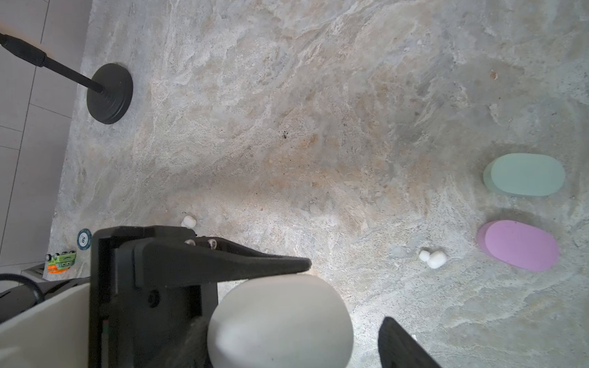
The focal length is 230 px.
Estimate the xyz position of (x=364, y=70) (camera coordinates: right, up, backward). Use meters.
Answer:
(0.097, 0.146, -0.328)

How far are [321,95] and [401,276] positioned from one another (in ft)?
0.83

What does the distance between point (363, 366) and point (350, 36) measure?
0.41m

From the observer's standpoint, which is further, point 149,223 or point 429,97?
point 149,223

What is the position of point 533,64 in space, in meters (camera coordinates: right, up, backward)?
(0.269, 0.125, -0.271)

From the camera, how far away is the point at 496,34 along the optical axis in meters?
0.29

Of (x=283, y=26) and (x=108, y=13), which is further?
(x=108, y=13)

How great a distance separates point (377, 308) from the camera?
0.28m

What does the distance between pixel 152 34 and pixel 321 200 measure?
465 millimetres

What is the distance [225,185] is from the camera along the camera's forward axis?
1.224ft

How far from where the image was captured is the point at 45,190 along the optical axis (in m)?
0.54

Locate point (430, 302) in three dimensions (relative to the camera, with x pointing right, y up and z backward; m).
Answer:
(0.161, -0.131, -0.267)

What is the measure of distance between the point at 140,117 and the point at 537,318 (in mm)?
651

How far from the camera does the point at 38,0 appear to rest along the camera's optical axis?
1.664 feet

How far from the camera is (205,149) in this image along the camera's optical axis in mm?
394

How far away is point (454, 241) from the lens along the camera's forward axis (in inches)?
10.58

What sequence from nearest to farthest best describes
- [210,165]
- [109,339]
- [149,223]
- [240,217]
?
[109,339] → [240,217] → [210,165] → [149,223]

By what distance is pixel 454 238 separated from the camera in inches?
10.60

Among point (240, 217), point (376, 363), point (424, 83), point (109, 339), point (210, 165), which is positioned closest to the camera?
point (109, 339)

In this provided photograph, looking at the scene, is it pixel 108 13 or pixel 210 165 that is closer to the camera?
pixel 210 165

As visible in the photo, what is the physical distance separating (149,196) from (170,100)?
6.78 inches

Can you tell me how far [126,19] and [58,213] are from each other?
0.42 metres

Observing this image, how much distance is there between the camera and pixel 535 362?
0.23m
